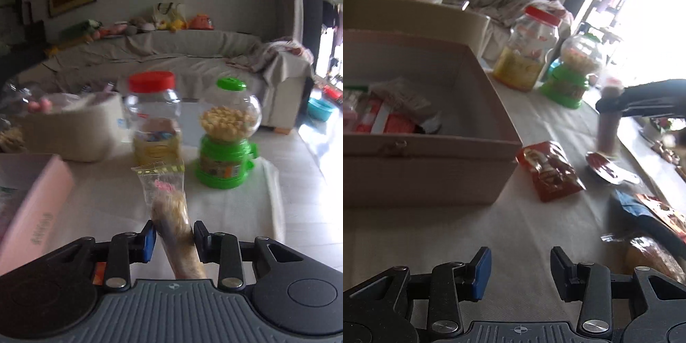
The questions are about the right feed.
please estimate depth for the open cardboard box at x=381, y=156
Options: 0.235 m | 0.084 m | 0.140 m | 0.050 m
0.140 m
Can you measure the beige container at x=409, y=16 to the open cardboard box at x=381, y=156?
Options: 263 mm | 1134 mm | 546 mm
263 mm
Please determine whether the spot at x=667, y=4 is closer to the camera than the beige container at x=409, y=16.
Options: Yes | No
No
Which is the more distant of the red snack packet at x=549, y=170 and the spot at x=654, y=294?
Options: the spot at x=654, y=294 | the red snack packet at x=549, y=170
the red snack packet at x=549, y=170
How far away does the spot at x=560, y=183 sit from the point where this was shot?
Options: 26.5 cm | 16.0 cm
26.5 cm
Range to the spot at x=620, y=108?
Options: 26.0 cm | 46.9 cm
26.0 cm
